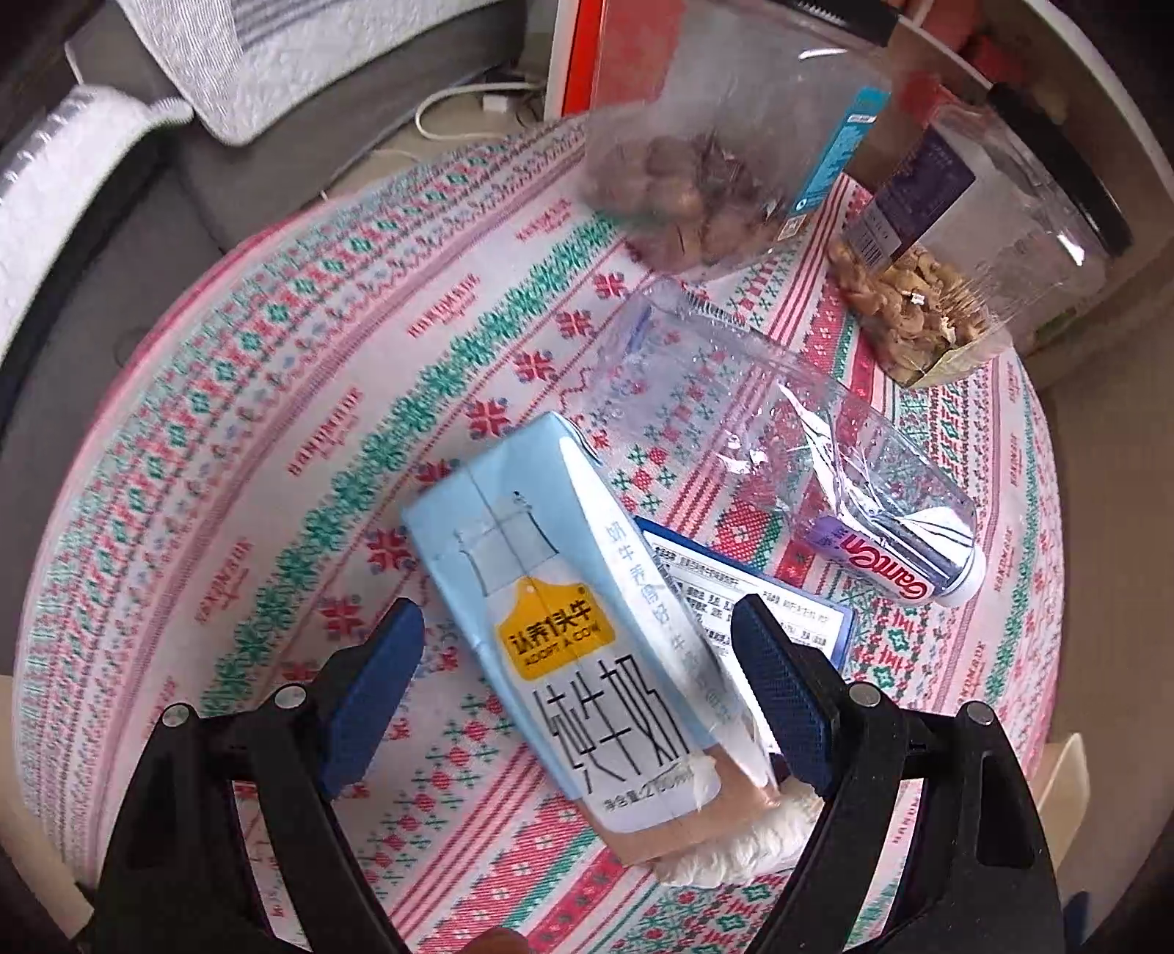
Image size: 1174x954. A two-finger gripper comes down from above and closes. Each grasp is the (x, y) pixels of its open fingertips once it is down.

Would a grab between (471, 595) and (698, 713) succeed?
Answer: No

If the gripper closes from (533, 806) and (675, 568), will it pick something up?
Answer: Yes

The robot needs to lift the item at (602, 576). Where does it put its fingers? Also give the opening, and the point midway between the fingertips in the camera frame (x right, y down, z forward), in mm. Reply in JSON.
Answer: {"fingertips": [[473, 724], [695, 593]], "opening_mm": 75, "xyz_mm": [3, 49, 120]}

